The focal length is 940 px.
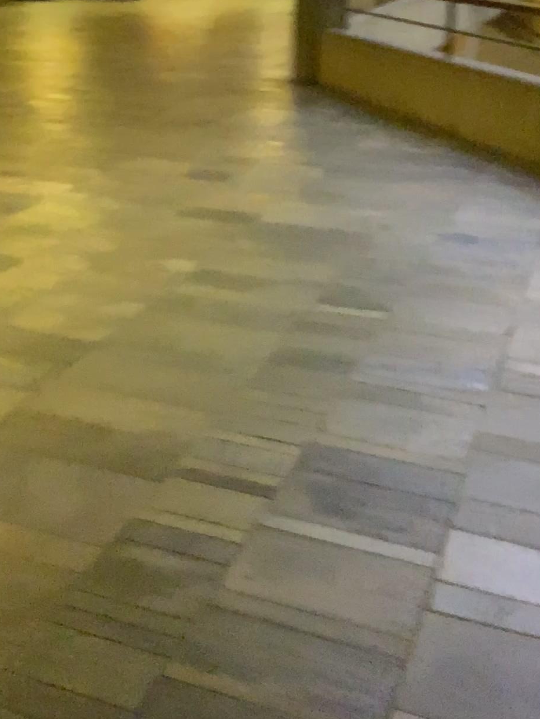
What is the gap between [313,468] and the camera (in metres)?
2.64

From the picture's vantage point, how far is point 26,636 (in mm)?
2030

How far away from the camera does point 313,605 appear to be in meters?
2.15

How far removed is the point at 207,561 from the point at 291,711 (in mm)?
480

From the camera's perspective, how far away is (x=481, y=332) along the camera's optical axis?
11.4ft

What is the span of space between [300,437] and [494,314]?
3.93ft

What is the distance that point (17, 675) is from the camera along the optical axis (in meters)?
1.93

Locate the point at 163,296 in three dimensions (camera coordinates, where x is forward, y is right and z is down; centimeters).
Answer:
(368, -42, -24)

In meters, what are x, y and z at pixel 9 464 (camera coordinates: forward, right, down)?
(2.60, -0.71, 0.29)

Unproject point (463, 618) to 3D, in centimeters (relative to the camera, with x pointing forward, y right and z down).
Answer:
(212, 42, 56)

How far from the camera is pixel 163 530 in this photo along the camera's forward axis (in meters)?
2.37

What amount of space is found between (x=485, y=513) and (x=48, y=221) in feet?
8.98

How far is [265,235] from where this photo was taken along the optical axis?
4344 millimetres

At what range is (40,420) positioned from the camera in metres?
2.82

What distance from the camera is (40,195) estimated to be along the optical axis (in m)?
4.77
